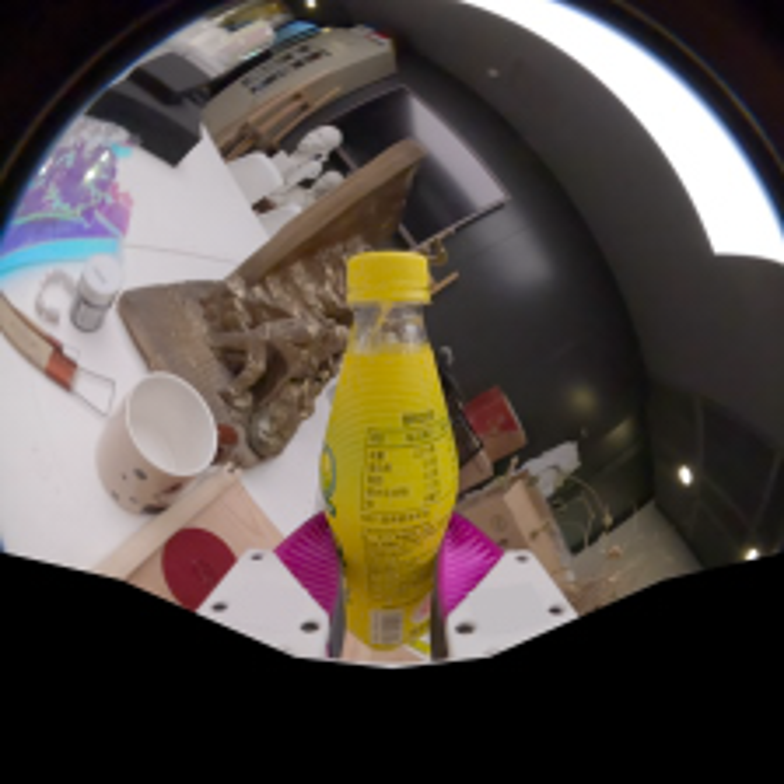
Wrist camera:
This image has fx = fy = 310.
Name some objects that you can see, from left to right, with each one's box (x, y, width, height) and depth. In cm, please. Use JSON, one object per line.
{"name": "white paper cup", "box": [94, 371, 123, 143], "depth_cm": 22.2}
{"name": "brown carved sculpture", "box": [119, 140, 305, 329], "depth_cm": 31.8}
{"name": "white figurine", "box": [270, 126, 73, 63], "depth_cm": 164.0}
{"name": "black monitor", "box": [329, 88, 179, 157], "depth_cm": 187.2}
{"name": "cardboard box", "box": [455, 476, 115, 116], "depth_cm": 71.9}
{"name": "cardboard box", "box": [466, 388, 59, 74], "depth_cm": 197.3}

